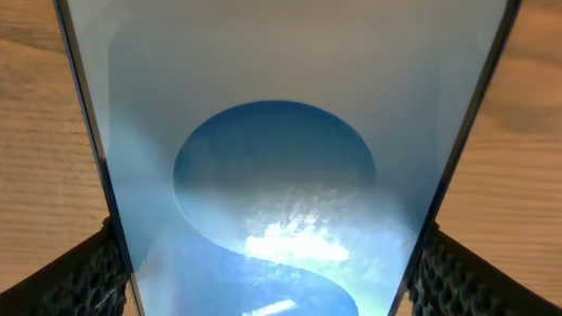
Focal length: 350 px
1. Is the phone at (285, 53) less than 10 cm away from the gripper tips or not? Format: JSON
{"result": true}
